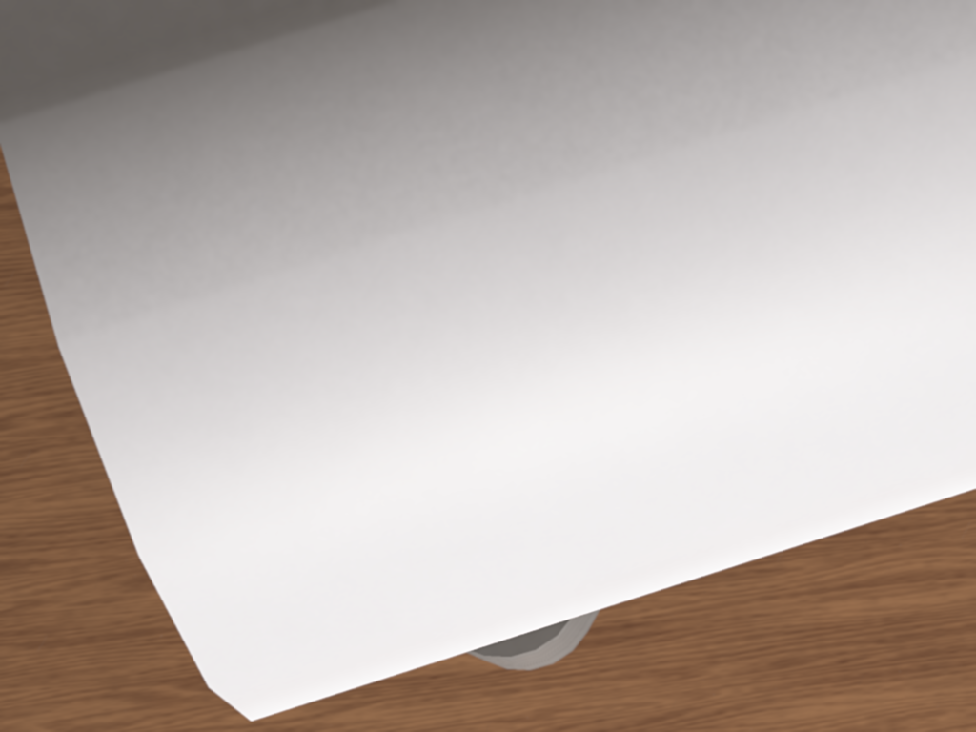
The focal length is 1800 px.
<question>Camera distance of point (944, 296), in centimetres? Tell me briefly.</question>
<answer>The depth is 18.6 cm.</answer>
<question>Checking: how far is point (414, 316) from my camera right now, in centimetres? Tell me briefly.</question>
<answer>It's 18.0 cm away.</answer>
<question>Compare the depth of point (893, 632) and point (227, 535); which is closer to the camera? Tell me briefly.</question>
<answer>That's point (227, 535).</answer>
<question>Which is farther away in this picture, point (274, 462) or point (892, 526)? Tell me briefly.</question>
<answer>Point (892, 526) is more distant.</answer>
<question>Along the viewing direction, how far away is point (375, 563), in centimetres? Tell me briefly.</question>
<answer>Roughly 19.2 cm.</answer>
<question>Taking depth into account, what's the distance between point (944, 296) and point (893, 632), in centimetres? Tell me briefly.</question>
<answer>Around 147.5 cm.</answer>
<question>How far is point (227, 535) from point (892, 526), in centimetres? Tell me briefly.</question>
<answer>Looks like 149.2 cm.</answer>
